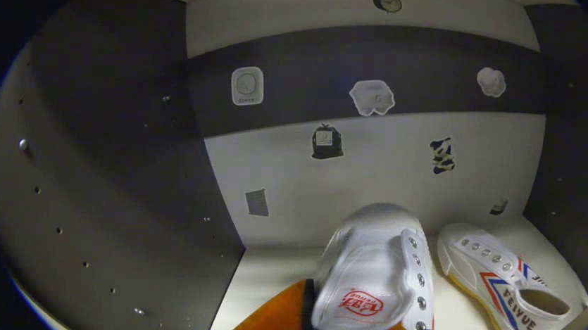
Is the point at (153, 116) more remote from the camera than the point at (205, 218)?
No.

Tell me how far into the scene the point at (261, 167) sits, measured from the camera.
26.3 centimetres.

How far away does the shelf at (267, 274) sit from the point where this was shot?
27.2 centimetres.

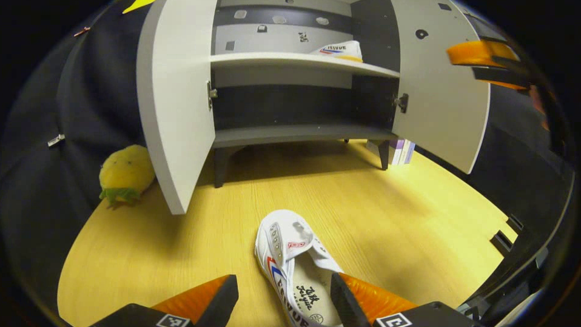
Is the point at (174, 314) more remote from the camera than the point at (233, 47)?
No.

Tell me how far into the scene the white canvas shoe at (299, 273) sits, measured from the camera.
20.2 centimetres.

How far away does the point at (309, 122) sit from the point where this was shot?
49.8 centimetres.

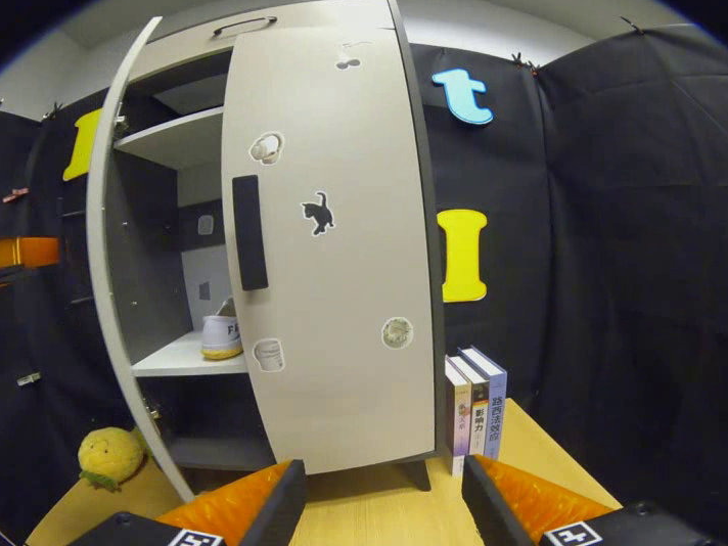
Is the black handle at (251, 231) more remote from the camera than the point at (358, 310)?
No.

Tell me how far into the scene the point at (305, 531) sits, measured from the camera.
37.3 centimetres.

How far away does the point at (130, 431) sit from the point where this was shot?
53.1 centimetres.

